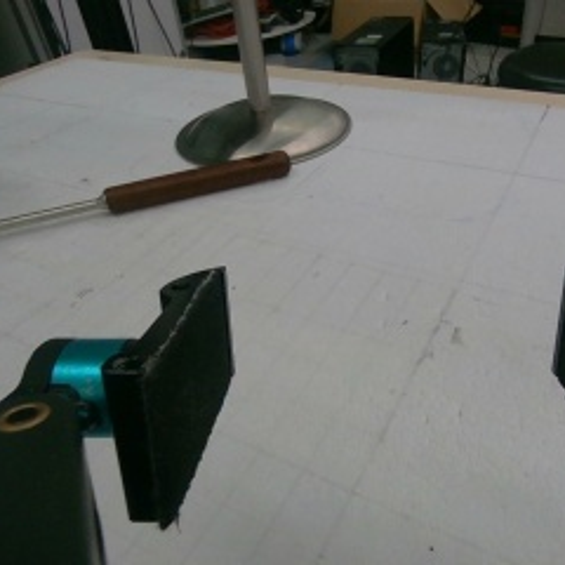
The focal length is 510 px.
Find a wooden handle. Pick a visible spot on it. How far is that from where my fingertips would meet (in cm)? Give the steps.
Where the fingertips would meet: pixel (382, 311), depth ≈ 11.2 cm
Wooden handle: pixel (201, 182), depth ≈ 34.8 cm
Forward = object depth - fingertip depth = 34.8 - 11.2 = 23.6 cm
Right of the fingertips ≈ -10.4 cm
Down from the fingertips ≈ -7.4 cm
Total distance = sqrt(forward^2 + right^2 + down^2) = sqrt(23.6^2 + (-10.4)^2 + (-7.4)^2) = 26.8 cm
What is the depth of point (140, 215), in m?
0.341
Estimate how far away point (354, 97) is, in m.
0.482
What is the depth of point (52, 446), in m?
0.059
